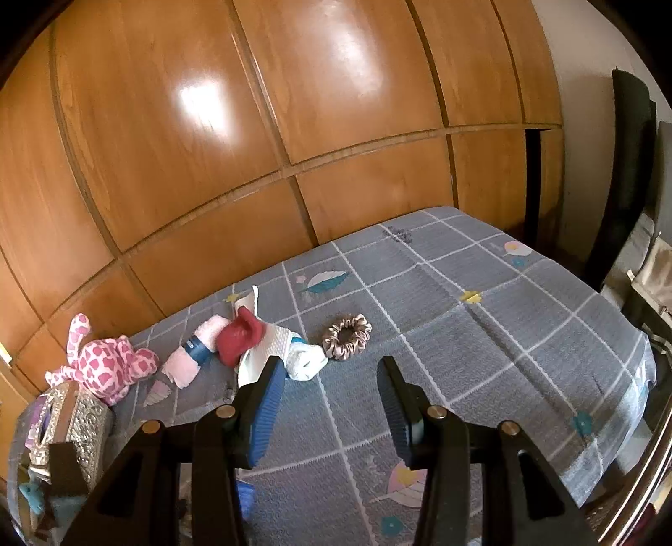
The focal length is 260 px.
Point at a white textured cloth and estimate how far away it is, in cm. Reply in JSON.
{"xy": [306, 359], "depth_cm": 25.0}
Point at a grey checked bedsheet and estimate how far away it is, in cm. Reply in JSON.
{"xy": [500, 334], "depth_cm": 24.1}
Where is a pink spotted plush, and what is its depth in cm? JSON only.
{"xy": [129, 366], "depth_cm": 31.4}
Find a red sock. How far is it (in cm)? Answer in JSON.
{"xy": [246, 330], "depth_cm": 29.9}
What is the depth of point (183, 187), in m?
0.39
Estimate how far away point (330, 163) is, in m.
0.46
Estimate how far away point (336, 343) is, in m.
0.28
